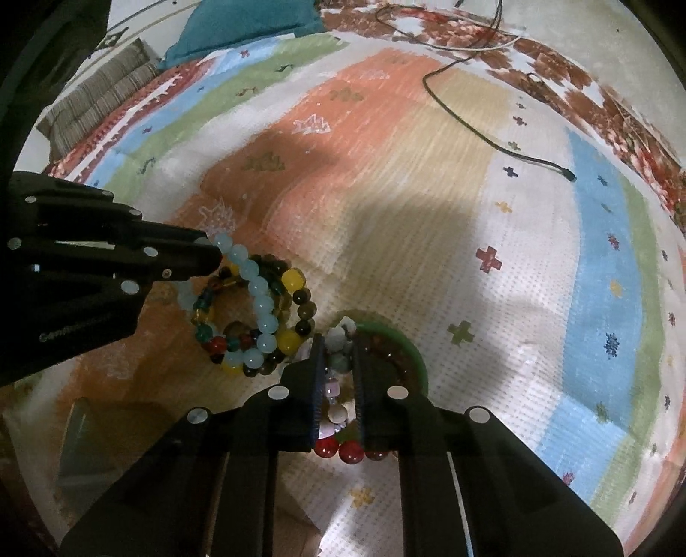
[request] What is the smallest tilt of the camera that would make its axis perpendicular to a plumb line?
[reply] roughly 68°
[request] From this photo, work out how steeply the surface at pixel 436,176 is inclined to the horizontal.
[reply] roughly 0°
